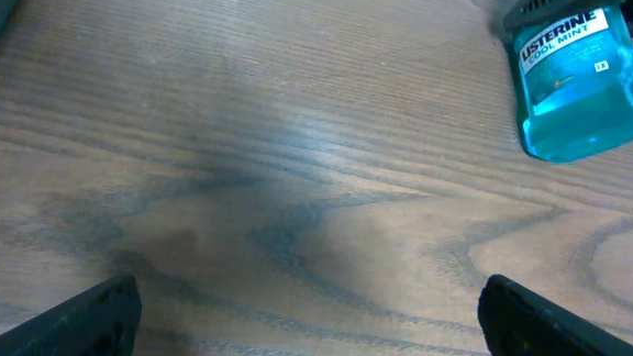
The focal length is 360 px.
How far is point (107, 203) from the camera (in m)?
0.169
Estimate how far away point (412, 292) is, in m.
0.198
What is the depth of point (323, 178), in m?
0.207
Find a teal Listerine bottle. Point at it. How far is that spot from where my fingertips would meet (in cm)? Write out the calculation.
Where the fingertips would meet: at (303, 295), depth ≈ 9.5 cm
Teal Listerine bottle: at (586, 108), depth ≈ 22.7 cm
Forward = object depth - fingertip depth = 22.7 - 9.5 = 13.2 cm
Right of the fingertips ≈ 18.1 cm
Down from the fingertips ≈ -7.3 cm
Straight-line distance = sqrt(forward^2 + right^2 + down^2) = sqrt(13.2^2 + 18.1^2 + (-7.3)^2) = 23.6 cm
